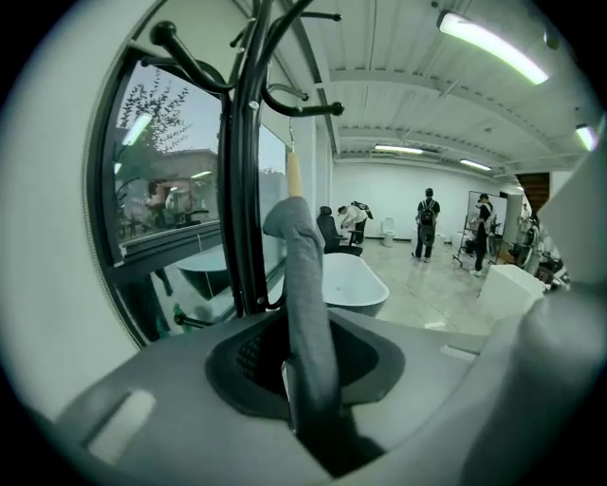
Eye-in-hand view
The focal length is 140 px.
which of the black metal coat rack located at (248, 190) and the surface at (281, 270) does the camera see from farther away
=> the surface at (281, 270)
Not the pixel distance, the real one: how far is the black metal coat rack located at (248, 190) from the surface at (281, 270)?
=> approximately 1.51 m
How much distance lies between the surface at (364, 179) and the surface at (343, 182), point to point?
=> approximately 0.62 m
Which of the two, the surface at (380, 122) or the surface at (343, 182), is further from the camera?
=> the surface at (343, 182)
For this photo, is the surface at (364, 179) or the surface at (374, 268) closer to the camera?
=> the surface at (374, 268)
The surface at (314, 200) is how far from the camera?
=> approximately 1.59 m
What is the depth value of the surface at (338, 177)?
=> approximately 4.00 m
